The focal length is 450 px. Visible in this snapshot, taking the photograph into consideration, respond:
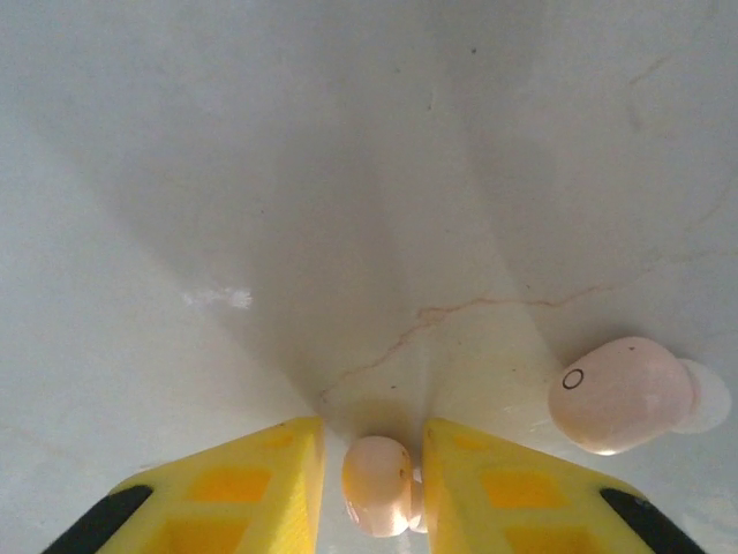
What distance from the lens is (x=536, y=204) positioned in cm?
6.7

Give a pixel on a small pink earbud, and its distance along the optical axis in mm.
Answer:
[377, 485], 87 mm

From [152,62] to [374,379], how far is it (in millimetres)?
63

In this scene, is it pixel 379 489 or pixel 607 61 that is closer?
pixel 607 61

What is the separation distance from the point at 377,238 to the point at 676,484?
8.4 cm

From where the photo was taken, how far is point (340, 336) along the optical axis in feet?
0.272

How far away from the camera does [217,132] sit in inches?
2.60

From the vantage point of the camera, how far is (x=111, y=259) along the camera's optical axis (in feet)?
0.260

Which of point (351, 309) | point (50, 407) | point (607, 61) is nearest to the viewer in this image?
point (607, 61)

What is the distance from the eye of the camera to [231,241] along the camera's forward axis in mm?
75

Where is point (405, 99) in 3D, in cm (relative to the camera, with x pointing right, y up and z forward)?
(0.5, 2.4, 6.1)

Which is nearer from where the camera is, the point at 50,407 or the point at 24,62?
the point at 24,62

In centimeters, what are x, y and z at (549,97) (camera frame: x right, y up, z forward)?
(2.4, 2.4, 6.0)

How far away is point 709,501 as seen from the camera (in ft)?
0.315

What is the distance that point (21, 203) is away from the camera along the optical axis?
7.5 cm

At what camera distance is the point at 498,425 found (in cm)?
9.1

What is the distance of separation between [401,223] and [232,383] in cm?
4.9
